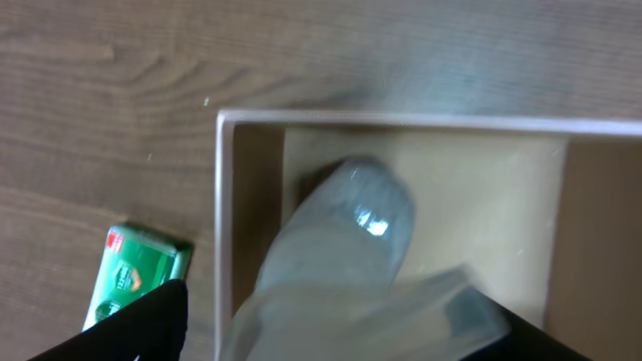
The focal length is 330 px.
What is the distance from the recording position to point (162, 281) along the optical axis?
0.23 meters

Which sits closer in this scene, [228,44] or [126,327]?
[126,327]

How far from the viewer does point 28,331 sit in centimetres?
27.1

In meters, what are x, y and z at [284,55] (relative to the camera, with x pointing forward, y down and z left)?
(0.219, -0.085, 0.026)

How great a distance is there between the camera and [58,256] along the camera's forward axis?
0.26 metres

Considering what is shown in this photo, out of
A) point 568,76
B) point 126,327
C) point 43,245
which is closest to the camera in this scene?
point 126,327

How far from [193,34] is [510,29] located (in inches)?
8.21

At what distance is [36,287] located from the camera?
26.5cm

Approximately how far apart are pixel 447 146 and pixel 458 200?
0.04 meters

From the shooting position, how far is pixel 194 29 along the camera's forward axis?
225 millimetres

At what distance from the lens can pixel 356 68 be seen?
0.21 metres

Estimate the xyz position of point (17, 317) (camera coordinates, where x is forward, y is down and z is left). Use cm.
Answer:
(27.0, 11.4, 25.5)

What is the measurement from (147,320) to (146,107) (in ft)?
0.67

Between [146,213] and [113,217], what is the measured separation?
28 millimetres

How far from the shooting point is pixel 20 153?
25.3 cm

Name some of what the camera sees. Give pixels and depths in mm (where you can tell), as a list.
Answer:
- clear plastic bottle [350,231]
- green packet [135,273]: 224 mm

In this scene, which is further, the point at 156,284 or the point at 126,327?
the point at 156,284

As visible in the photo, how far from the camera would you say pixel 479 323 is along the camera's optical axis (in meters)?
0.08
